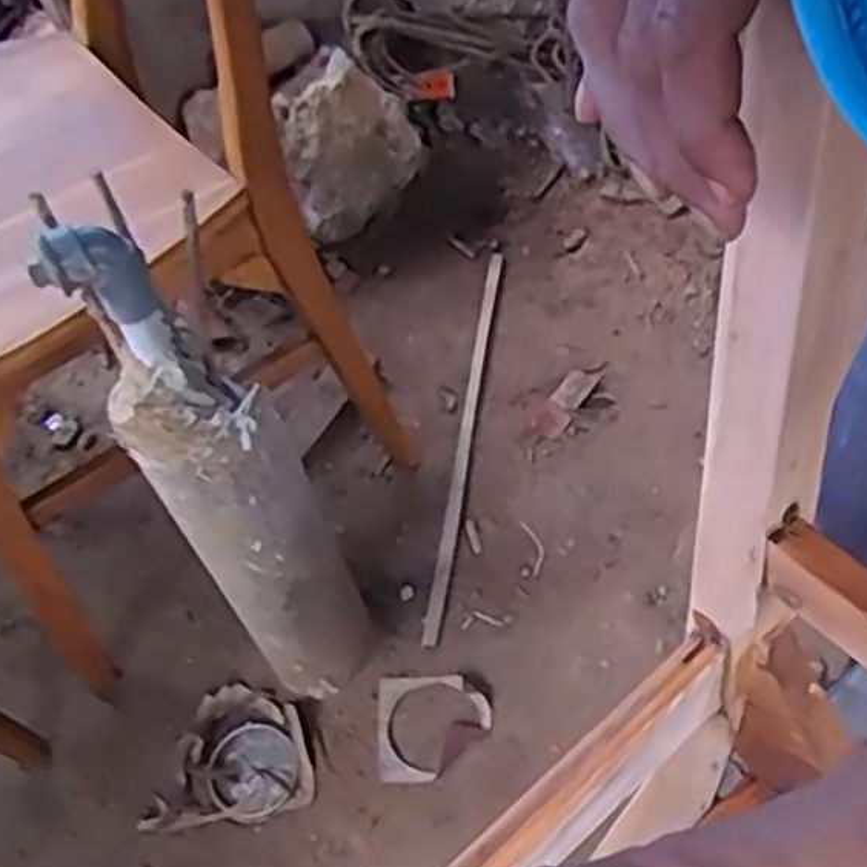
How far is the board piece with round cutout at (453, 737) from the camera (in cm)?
108.0
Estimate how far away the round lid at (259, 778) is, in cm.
107.8
